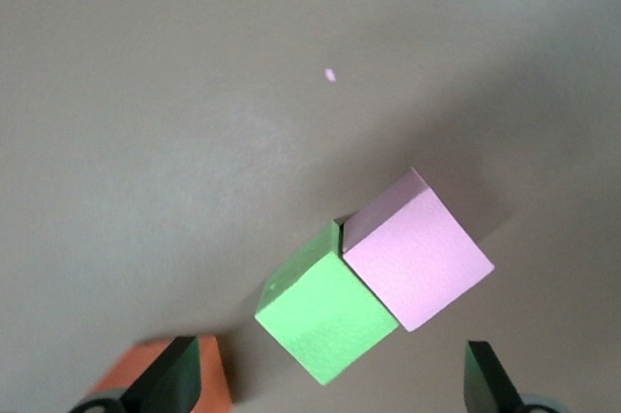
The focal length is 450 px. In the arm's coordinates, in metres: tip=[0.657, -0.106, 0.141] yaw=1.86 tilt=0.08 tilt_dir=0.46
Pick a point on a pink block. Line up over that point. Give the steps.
Pink block: pixel (408, 247)
Spot straight below the gripper: (340, 279)
Error right in the image ≈ 0.038 m
Error up in the image ≈ 0.018 m
Image right, in the arm's axes = (cos(yaw), sin(yaw)) = (cos(1.86), sin(1.86)) = (-0.285, 0.958)
Image up, in the arm's axes = (-sin(yaw), cos(yaw)) = (-0.958, -0.285)
Move = error right × image right + error up × image up = 0.038 × (-0.285, 0.958) + 0.018 × (-0.958, -0.285) = (-0.028, 0.031) m
Target = tip + move = (0.657, -0.106) + (-0.028, 0.031) = (0.629, -0.075) m
Length of the move = √((-0.028)² + 0.031²) = 0.042 m
Lined up already (within 0.02 m)? 0.042 ≥ 0.02, so no
